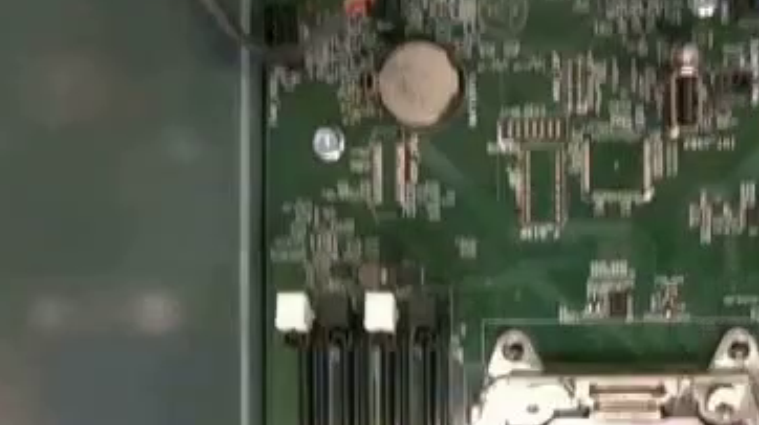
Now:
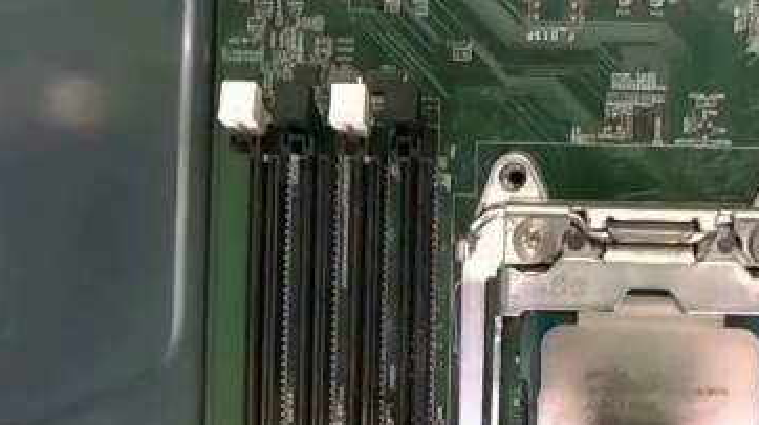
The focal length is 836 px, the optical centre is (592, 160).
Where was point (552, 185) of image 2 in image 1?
[545, 356]
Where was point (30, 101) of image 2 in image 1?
[143, 354]
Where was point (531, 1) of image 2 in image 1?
[523, 204]
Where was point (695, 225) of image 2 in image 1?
[661, 389]
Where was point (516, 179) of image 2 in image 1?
[516, 351]
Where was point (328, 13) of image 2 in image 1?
[357, 218]
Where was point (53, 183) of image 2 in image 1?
[160, 408]
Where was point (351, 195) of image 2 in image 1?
[381, 371]
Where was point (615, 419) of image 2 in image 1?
out of view
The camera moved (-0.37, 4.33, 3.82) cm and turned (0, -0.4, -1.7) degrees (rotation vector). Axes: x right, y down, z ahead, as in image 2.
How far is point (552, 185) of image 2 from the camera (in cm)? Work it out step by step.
Same point in image 1: (545, 356)
Lens distortion: small
Without the rotation = (545, 356) rotated by (0, 0.4, 1.7) degrees = (545, 355)
Shift in y = 355 − 185 = 170 px
Pixels from centre = 355 − 160 = 195 px
Depth = (focal length × move down − pixels from centre × move ahead) ÷ shift = (836 × 4.33 − 195 × 3.82) ÷ 170 = (3619.88 − 744.9) ÷ 170 = 2874.98 ÷ 170 = 16.9 cm
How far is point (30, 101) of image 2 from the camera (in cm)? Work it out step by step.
Same point in image 1: (143, 354)
Lens distortion: too large to triangulate
Depth by eye ≈ 12.1 cm
